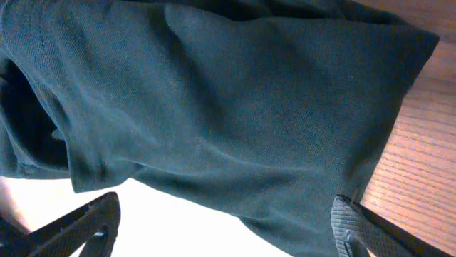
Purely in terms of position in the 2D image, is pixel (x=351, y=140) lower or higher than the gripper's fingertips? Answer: higher
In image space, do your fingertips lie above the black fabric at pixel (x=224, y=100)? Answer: no
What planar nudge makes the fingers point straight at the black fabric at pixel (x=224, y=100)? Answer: left: 0.1 cm, up: 3.2 cm
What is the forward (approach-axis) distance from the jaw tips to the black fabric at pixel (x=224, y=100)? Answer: 4.9 cm
